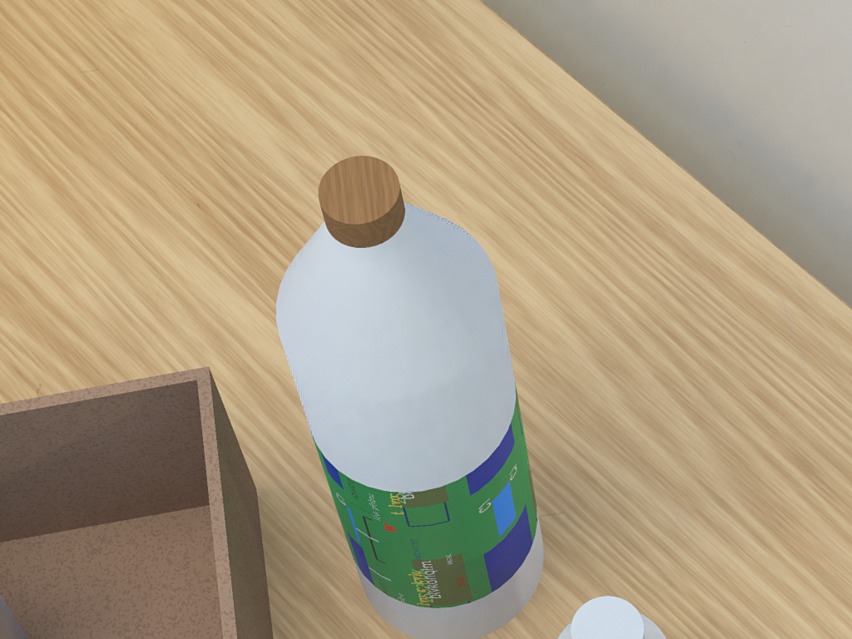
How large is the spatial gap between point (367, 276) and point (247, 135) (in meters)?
0.405

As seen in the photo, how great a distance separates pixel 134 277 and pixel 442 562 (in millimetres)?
284

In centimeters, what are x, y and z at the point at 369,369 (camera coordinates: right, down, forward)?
(-2.1, 1.9, 91.2)

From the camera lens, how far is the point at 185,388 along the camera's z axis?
1.069m

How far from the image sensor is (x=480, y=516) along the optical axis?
1020 mm

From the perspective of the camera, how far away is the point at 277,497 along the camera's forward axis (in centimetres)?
116.6

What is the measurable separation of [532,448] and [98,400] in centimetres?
22.0

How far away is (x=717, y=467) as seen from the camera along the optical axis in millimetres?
1147

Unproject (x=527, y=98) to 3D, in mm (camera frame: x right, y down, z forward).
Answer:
(54, -117, 1271)

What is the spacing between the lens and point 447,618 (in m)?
1.092

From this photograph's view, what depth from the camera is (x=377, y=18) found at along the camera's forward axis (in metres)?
1.310

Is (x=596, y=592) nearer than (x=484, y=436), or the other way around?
(x=484, y=436)

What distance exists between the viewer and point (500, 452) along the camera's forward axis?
0.996 m

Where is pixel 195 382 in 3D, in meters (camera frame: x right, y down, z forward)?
(-0.102, 0.028, 1.066)

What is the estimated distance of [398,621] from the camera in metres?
1.111

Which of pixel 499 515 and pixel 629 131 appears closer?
pixel 499 515

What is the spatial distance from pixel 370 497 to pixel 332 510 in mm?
165

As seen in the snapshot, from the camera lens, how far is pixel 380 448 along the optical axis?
95.3 centimetres

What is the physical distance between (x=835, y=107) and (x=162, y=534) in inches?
15.01

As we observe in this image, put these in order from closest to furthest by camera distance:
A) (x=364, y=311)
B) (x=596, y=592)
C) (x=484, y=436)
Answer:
(x=364, y=311) < (x=484, y=436) < (x=596, y=592)

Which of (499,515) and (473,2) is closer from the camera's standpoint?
(499,515)

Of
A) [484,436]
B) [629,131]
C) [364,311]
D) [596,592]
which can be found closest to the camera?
[364,311]

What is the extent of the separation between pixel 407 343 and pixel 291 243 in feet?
1.129
